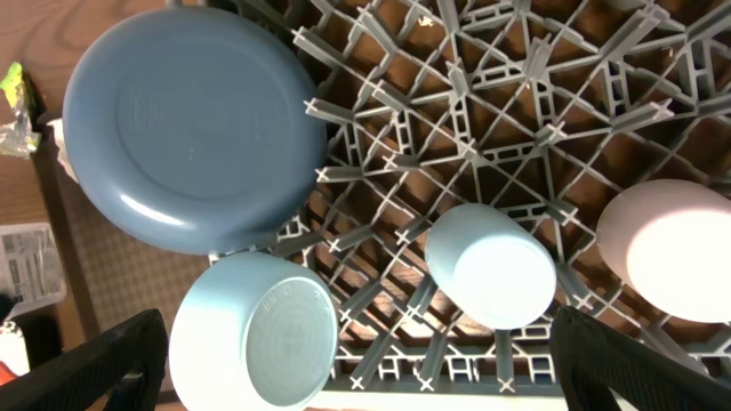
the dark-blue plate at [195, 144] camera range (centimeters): 26.8
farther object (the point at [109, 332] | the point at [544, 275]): point at [544, 275]
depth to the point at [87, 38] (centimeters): 46.8
